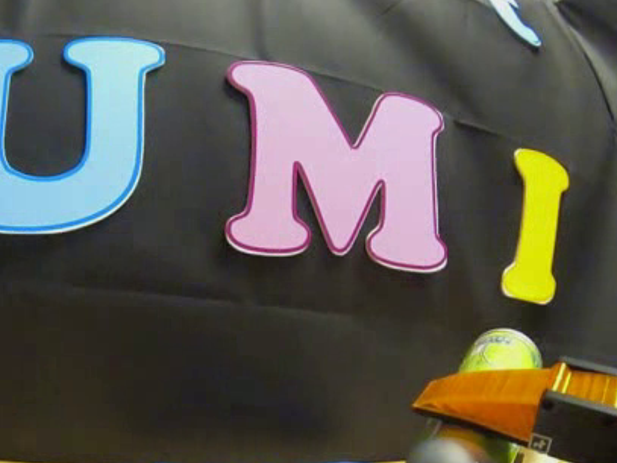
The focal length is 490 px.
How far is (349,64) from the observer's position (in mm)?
785

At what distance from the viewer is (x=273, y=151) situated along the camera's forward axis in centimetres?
68.3

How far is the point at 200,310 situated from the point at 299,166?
10.60 inches

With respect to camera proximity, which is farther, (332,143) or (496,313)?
(496,313)

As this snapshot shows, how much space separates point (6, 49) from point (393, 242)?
0.625 m

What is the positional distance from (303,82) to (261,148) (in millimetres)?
154

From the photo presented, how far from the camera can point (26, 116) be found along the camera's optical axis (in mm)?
544

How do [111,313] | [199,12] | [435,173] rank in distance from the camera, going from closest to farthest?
[111,313]
[199,12]
[435,173]

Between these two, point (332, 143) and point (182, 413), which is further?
point (332, 143)

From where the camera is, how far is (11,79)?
0.544 meters

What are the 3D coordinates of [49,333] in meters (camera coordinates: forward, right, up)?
(0.533, -0.324, -0.141)

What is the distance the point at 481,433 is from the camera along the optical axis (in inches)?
9.34

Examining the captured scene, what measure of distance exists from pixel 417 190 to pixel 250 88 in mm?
302

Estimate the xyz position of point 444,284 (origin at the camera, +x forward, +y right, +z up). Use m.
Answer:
(0.790, 0.230, -0.081)

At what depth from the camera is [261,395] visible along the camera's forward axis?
0.649 meters

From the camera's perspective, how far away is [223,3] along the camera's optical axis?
28.20 inches

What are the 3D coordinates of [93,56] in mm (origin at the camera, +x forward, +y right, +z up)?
(598, -258, 289)

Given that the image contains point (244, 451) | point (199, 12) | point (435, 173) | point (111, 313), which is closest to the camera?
point (111, 313)

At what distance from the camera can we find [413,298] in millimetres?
762

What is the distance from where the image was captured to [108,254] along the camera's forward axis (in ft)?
1.880

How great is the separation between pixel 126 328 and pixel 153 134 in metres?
0.296

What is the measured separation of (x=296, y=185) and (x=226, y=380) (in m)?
0.320

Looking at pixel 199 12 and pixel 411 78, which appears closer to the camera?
pixel 199 12
